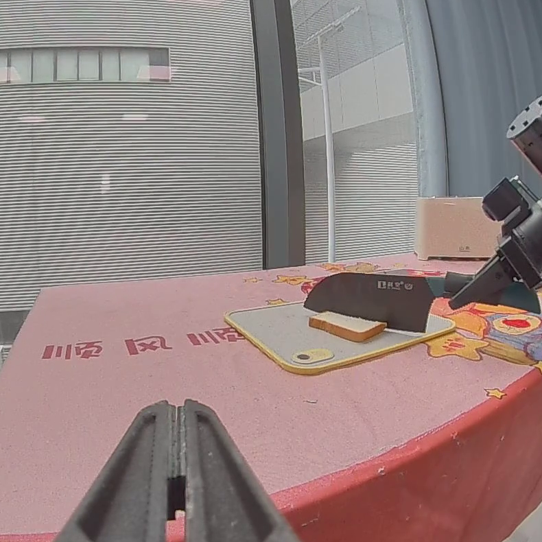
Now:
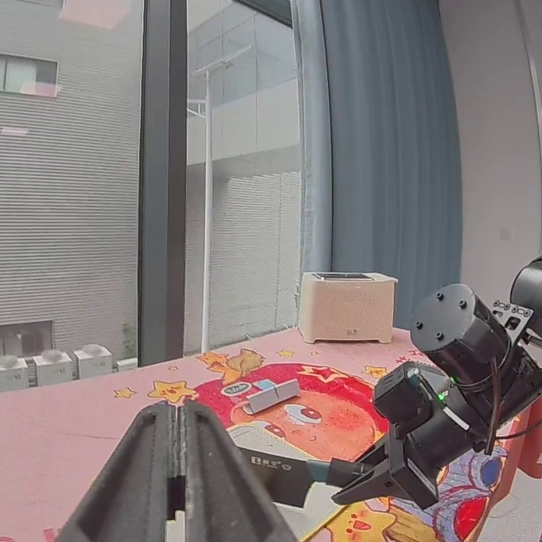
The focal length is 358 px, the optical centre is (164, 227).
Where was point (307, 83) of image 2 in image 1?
[410, 26]
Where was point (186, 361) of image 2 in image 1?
[306, 267]
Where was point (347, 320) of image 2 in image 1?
[459, 238]
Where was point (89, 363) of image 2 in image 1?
hidden
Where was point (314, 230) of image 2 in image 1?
[429, 168]
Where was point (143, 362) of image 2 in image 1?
hidden
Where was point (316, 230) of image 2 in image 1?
[431, 168]
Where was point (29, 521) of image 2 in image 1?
[174, 330]
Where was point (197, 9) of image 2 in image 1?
out of view
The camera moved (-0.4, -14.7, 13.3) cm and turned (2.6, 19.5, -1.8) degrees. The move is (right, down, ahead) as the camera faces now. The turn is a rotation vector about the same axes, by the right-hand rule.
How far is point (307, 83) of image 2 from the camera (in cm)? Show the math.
Same point in image 1: (410, 26)
Lens distortion: too large to triangulate
Depth by eye ≈ 125.5 cm
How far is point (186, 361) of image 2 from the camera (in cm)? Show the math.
Same point in image 1: (306, 267)
Lens distortion: too large to triangulate
Depth by eye ≈ 71.5 cm
